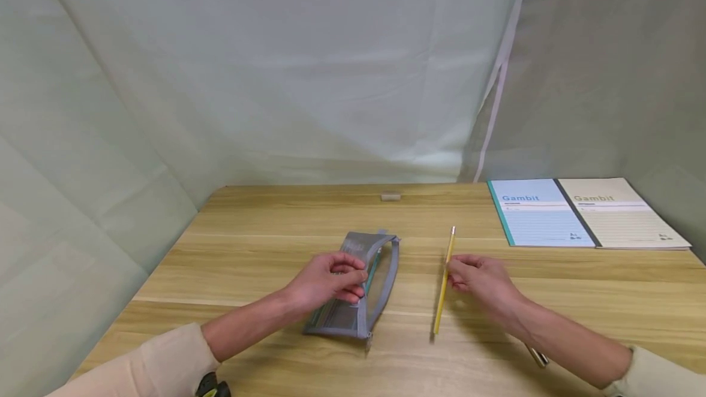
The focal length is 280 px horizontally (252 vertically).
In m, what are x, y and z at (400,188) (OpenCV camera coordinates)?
(0.119, -0.029, 0.702)

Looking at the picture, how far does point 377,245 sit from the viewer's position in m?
0.48

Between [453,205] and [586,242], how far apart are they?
250 mm

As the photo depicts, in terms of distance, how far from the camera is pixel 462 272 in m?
0.39

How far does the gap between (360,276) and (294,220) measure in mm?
275

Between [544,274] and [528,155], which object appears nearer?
[544,274]

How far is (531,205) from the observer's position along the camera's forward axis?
0.60 meters

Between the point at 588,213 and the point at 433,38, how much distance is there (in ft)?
1.60

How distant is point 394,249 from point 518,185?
35.5 centimetres

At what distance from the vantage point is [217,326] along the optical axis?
316 mm

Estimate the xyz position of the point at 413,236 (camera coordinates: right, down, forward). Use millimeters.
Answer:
(123, 86, 573)

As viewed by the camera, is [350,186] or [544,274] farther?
[350,186]

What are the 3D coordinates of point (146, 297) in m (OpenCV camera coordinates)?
(-0.379, 0.202, 0.534)

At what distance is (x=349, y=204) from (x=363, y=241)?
13.0 cm

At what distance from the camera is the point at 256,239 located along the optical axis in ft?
2.01

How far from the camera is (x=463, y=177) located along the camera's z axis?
0.67 metres

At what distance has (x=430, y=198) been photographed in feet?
2.17

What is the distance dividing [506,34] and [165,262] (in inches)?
31.00

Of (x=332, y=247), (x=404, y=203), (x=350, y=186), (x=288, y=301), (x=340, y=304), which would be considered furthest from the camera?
(x=350, y=186)

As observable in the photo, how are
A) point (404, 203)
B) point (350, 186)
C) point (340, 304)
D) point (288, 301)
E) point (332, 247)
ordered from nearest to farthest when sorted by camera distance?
point (288, 301), point (340, 304), point (332, 247), point (404, 203), point (350, 186)

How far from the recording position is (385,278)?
0.51 meters

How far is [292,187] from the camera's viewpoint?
74.1 cm
